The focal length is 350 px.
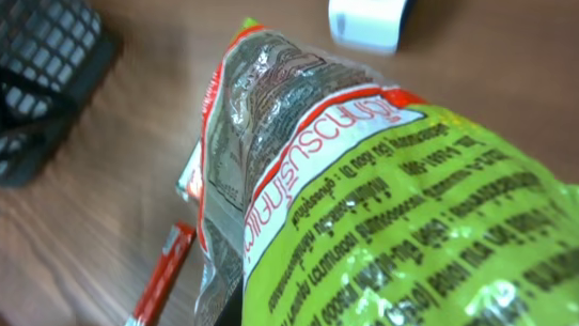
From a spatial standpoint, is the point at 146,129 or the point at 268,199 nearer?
the point at 268,199

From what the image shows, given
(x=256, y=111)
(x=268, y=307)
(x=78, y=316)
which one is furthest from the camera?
(x=78, y=316)

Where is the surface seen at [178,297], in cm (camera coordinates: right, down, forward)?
(-13.2, 16.1, 40.7)

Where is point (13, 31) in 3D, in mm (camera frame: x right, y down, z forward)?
(-386, -184, 468)

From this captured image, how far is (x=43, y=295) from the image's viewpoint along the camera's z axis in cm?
47.3

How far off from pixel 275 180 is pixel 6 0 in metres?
0.572

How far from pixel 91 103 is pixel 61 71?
66 mm

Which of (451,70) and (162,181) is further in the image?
(162,181)

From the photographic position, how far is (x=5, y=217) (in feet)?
1.811

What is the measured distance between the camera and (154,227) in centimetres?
45.2

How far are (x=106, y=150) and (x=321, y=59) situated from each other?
0.523 m

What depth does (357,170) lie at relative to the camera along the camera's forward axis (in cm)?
6.8

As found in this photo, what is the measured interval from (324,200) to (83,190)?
553mm

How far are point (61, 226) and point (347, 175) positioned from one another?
571mm

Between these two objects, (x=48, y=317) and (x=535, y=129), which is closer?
(x=535, y=129)

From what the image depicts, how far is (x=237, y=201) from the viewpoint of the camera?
0.375ft

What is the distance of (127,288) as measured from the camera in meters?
0.433

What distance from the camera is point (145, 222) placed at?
0.459 meters

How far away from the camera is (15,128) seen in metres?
0.293

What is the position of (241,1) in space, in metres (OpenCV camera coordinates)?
(-0.075, -0.254, 0.544)

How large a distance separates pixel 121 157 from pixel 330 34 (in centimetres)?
35.3

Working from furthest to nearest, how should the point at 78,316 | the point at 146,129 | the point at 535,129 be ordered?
1. the point at 146,129
2. the point at 78,316
3. the point at 535,129

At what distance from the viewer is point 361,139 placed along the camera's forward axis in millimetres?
72
